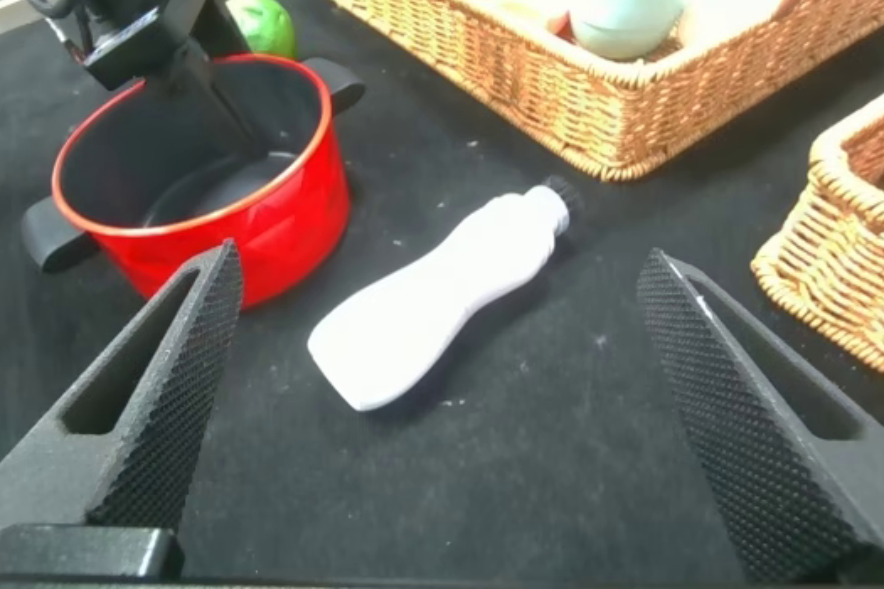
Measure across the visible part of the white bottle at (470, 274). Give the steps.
Actual size ≈ 14.0 cm
Edges: (330, 379), (565, 204)
Apparent size = √((565 - 330)² + (379 - 204)²) = 293 px
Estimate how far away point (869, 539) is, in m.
0.065
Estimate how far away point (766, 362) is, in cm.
9.1
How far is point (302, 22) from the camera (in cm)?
48.8
